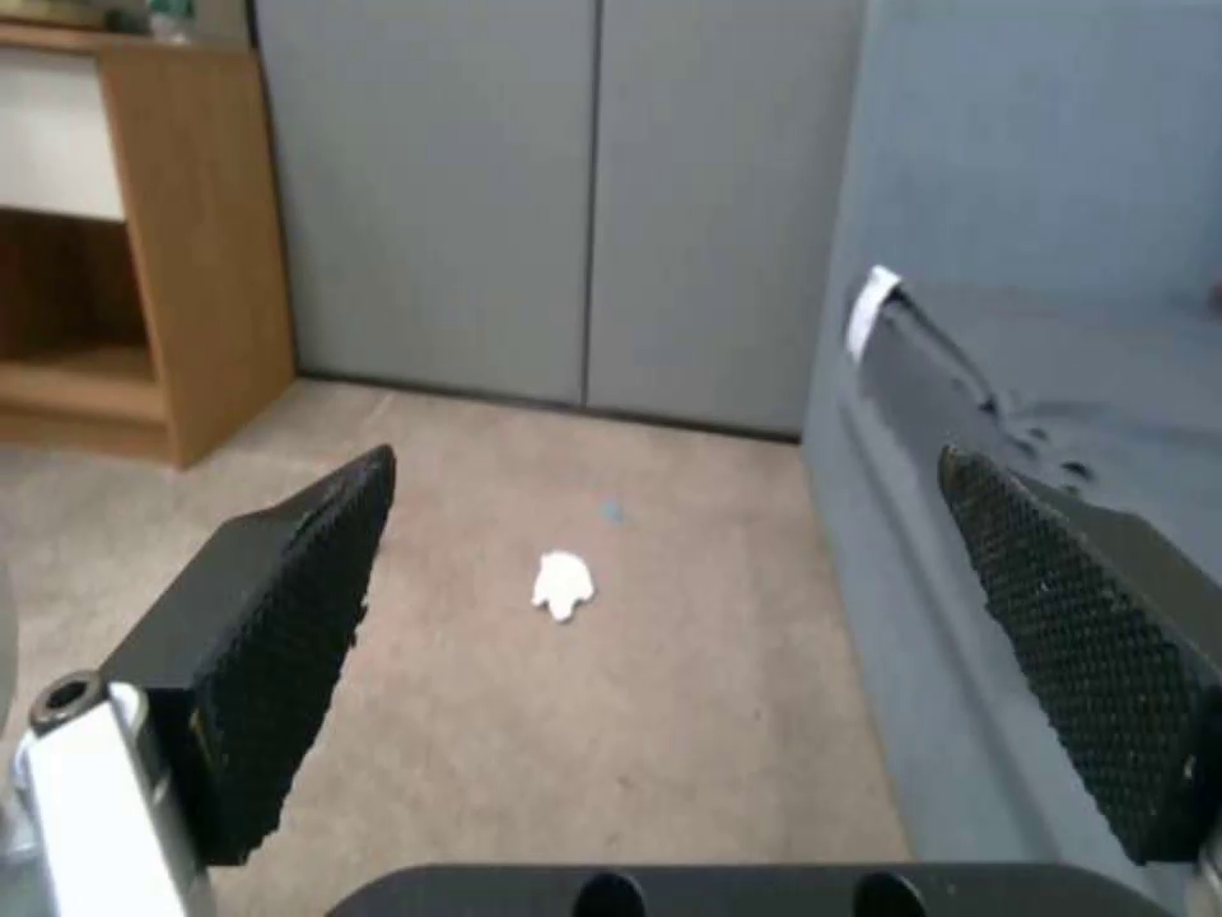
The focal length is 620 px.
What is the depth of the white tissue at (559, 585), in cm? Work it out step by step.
Real span ≈ 7.4 cm
Opposite edges: (535, 580), (593, 594)
Span in the image = √((593 - 535)² + (594 - 580)²) = 60 px
Distance from the camera = focal length × real span / span in the image = 620 × 7.4 / 60 = 76.5 cm
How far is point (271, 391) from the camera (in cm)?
114.0
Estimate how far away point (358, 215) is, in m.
1.099
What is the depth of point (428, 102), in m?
1.016
